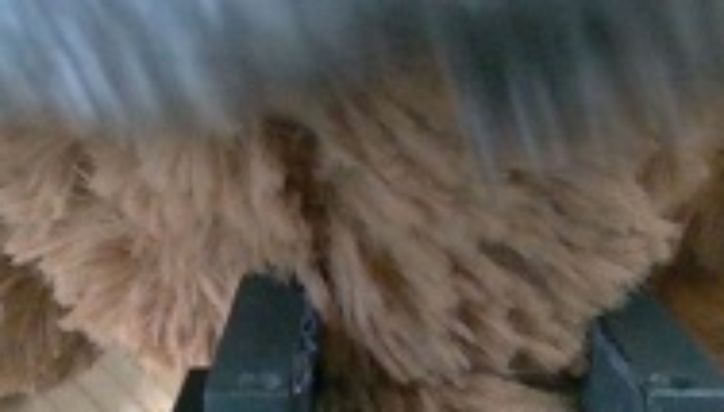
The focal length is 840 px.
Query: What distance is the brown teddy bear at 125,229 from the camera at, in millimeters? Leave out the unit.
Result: 93
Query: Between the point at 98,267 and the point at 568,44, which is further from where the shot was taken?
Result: point at 98,267
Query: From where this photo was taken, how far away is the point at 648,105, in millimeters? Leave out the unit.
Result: 71
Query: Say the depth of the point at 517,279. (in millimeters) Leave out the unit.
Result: 83
